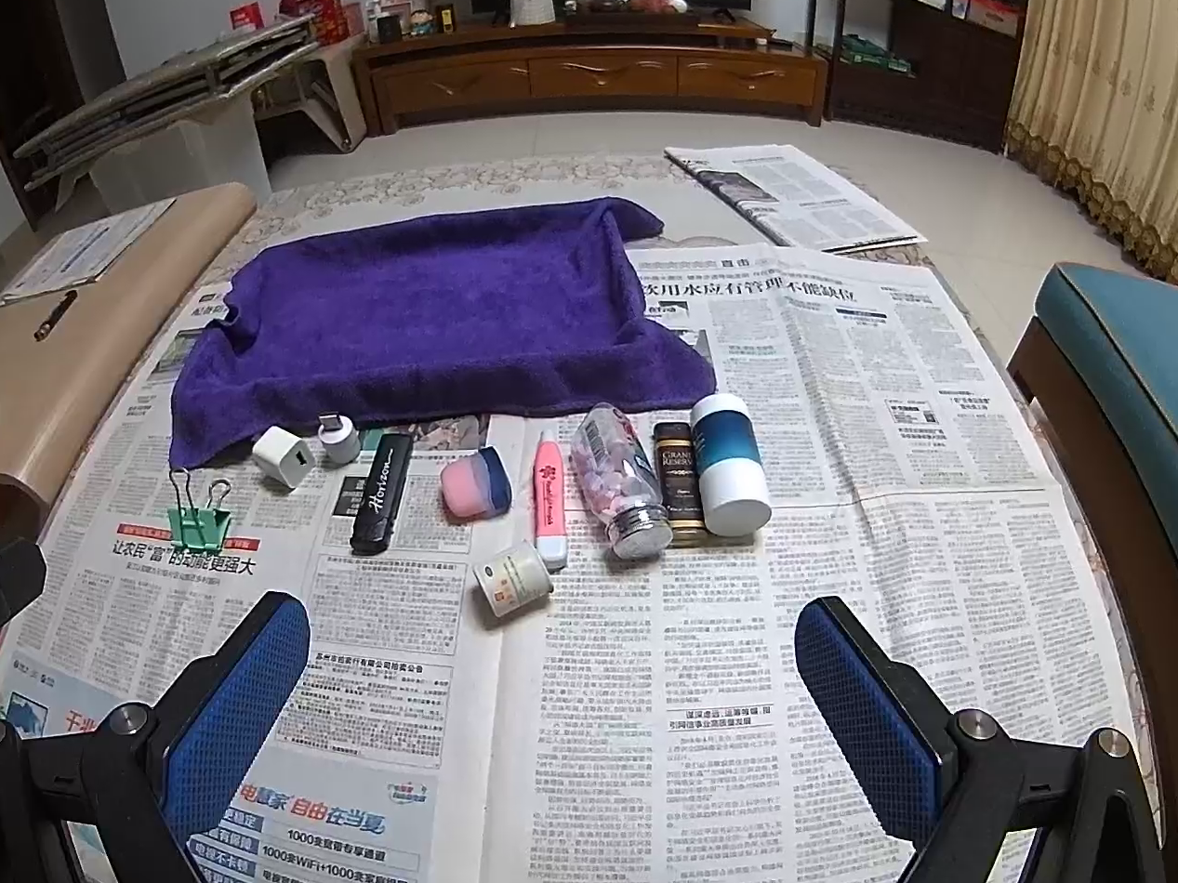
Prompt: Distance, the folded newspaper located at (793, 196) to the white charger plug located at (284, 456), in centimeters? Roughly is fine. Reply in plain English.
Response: The estimated distance from the white charger plug located at (284, 456) to the folded newspaper located at (793, 196) is 57cm.

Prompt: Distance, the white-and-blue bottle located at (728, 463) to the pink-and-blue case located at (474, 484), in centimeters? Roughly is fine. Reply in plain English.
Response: The estimated distance from the pink-and-blue case located at (474, 484) to the white-and-blue bottle located at (728, 463) is 14cm.

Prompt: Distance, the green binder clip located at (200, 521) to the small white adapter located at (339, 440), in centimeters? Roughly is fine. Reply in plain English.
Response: The estimated distance from the small white adapter located at (339, 440) to the green binder clip located at (200, 521) is 11cm.

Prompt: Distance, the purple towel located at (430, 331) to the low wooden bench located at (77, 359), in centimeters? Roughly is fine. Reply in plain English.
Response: The estimated distance from the low wooden bench located at (77, 359) to the purple towel located at (430, 331) is 36cm.

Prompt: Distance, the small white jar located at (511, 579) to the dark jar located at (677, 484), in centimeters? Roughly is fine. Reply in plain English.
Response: The estimated distance from the dark jar located at (677, 484) to the small white jar located at (511, 579) is 11cm.

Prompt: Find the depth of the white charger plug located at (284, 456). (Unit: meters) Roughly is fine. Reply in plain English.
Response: The estimated depth of the white charger plug located at (284, 456) from the camera is 0.32m.

